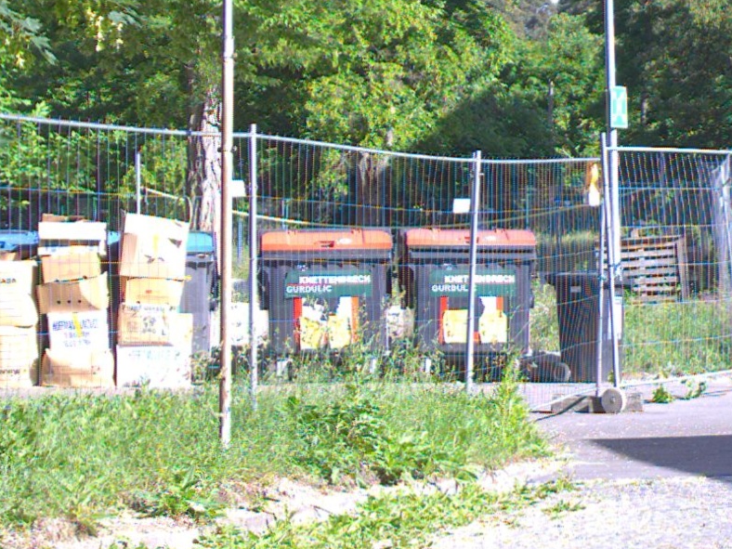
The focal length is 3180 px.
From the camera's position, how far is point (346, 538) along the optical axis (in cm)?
1536

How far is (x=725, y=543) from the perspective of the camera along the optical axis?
14.6m

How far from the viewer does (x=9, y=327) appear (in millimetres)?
29159

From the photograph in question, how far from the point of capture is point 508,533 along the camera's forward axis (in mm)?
15161

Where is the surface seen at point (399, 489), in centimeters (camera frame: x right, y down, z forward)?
(19, 117, 1750)

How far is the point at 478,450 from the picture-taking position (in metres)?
18.5

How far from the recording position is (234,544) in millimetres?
14859

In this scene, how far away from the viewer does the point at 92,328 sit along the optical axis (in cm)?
2909

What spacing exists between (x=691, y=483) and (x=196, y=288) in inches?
472

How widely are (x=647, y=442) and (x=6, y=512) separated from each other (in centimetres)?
860

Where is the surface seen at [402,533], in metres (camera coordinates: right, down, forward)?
(0.18, 1.24, 15.26)

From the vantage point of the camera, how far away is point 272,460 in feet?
54.8

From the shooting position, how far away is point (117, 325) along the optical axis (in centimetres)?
2912

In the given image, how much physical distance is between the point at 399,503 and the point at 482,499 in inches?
18.2

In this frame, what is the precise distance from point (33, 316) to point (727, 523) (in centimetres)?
1437

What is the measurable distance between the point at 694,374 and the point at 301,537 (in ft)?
35.3

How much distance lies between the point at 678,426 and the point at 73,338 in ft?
26.9

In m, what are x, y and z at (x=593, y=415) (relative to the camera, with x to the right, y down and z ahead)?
(1.71, 1.06, 23.93)
